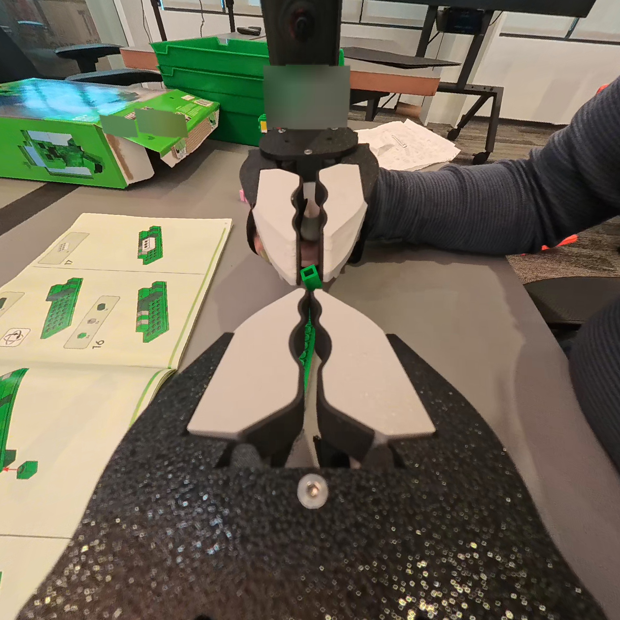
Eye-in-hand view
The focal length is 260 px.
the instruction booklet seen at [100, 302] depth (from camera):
22.8 centimetres
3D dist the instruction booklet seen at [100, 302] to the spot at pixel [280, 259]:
19.2 centimetres
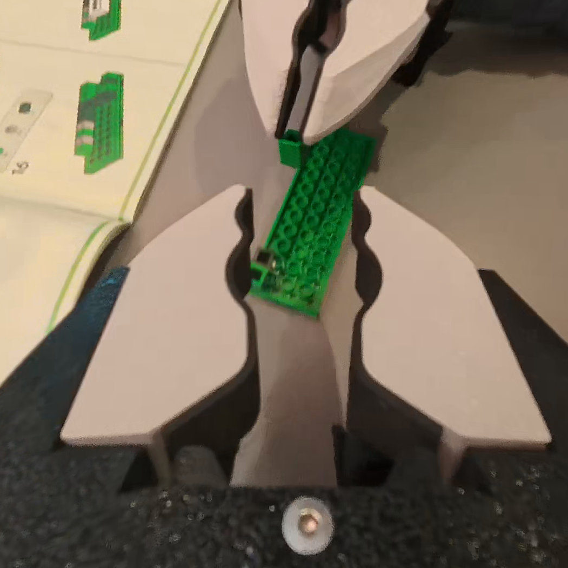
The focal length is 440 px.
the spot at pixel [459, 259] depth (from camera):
9.6 centimetres
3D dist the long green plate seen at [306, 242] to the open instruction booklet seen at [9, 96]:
18.7 centimetres
